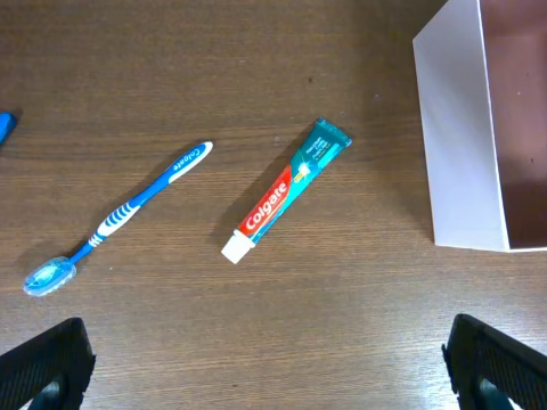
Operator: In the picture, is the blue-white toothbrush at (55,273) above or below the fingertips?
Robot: In the picture, the blue-white toothbrush at (55,273) is above the fingertips.
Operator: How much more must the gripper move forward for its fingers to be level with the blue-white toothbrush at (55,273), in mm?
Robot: Around 165 mm to go.
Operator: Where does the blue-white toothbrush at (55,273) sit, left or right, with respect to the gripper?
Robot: That's left.
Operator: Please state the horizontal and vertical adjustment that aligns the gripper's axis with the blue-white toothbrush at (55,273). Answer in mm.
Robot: The gripper should go 170 mm to the left and 103 mm down.
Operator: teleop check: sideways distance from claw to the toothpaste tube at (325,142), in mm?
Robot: Maybe 46 mm to the right.
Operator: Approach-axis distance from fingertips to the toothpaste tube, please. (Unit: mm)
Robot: Approx. 237 mm.
